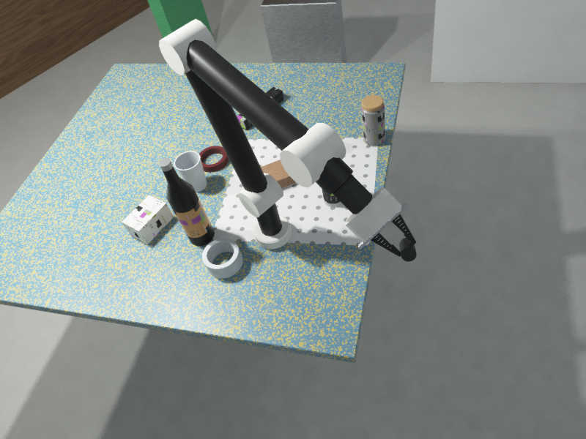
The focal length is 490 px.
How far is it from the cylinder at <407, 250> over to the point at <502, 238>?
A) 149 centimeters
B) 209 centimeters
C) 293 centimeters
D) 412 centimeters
A
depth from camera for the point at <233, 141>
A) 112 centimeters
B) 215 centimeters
A
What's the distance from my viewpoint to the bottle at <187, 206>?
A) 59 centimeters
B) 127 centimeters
B
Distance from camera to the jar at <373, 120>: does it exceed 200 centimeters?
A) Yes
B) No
B
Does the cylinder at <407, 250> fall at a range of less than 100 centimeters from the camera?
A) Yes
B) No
A
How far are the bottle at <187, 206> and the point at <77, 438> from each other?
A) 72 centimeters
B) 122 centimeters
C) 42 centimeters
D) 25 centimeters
B
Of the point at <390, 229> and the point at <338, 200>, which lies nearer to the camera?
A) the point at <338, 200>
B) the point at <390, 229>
A
